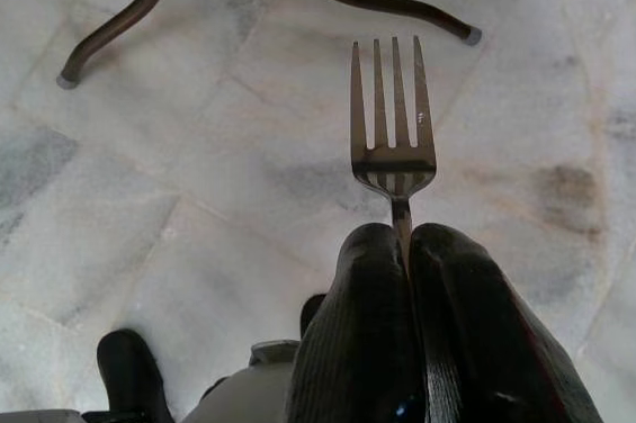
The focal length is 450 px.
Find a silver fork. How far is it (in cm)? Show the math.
Position in the image: (401, 170)
Edge pixels: (352, 158), (433, 149)
Span in pixels = √((433 − 352)² + (158 − 149)²) = 81 px
Real span ≈ 2.3 cm
Distance = focal length × real span / span in pixels = 450 × 2.3 / 81 = 12.8 cm
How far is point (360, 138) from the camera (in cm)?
13.2
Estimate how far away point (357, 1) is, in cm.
56.7
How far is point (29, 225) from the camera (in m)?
0.68
